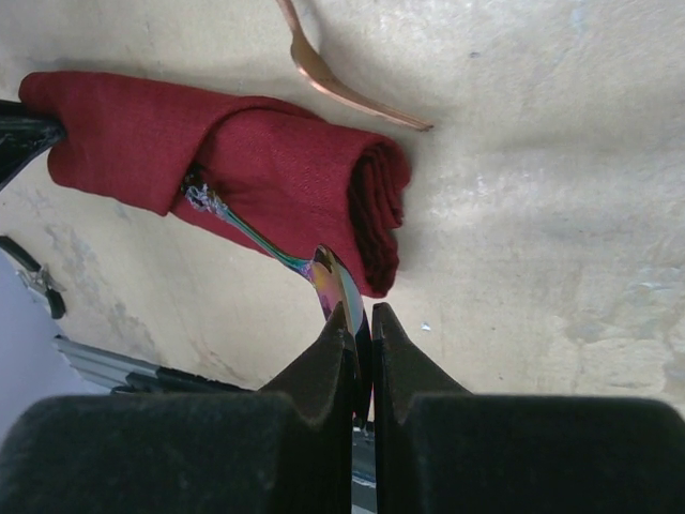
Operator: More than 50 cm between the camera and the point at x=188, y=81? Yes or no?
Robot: no
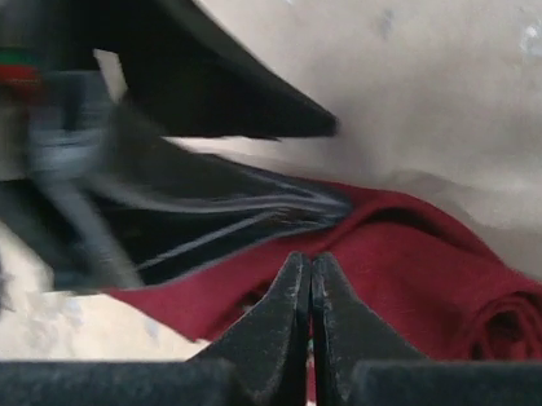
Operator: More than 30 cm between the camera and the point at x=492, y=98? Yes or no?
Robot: no
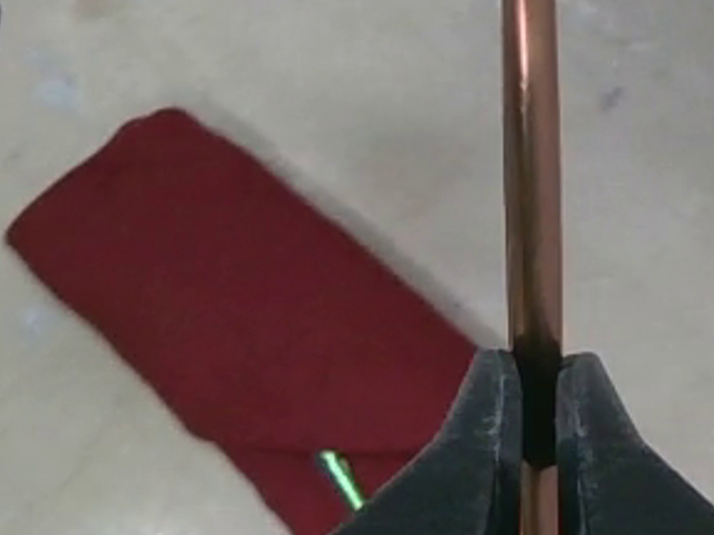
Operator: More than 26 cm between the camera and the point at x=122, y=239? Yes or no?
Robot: yes
